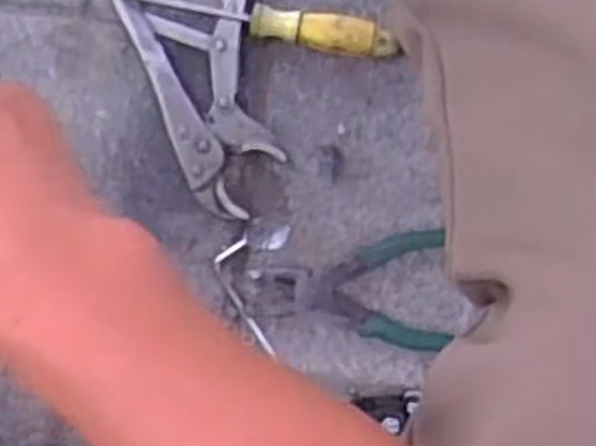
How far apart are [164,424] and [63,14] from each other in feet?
1.662

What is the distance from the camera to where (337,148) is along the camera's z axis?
720 millimetres

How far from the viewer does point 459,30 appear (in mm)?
521

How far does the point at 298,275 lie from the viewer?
0.719 meters

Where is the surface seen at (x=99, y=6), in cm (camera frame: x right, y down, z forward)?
(-14.3, -15.7, 72.7)

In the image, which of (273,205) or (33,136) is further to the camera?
(273,205)

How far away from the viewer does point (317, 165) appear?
722 millimetres

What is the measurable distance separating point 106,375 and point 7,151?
9.2 cm

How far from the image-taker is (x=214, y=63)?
2.334 feet

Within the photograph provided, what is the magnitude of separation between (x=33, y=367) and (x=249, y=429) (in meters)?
0.073

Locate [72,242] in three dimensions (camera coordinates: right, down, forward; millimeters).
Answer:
(-71, 6, 314)

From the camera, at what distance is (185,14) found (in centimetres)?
71.7

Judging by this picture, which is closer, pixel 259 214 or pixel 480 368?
pixel 480 368

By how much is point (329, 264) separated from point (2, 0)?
30.8 centimetres

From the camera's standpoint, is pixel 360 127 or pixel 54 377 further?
pixel 360 127

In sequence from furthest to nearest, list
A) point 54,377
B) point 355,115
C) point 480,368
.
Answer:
point 355,115
point 480,368
point 54,377

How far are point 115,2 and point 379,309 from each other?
0.950 ft

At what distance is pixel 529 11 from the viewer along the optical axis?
45.8cm

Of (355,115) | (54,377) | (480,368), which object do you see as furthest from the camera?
(355,115)

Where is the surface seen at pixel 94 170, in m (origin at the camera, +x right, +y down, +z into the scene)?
(-0.150, -0.038, 0.736)

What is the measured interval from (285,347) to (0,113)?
416 mm

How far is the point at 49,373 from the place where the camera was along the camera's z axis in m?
0.303

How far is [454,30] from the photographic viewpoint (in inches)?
20.79
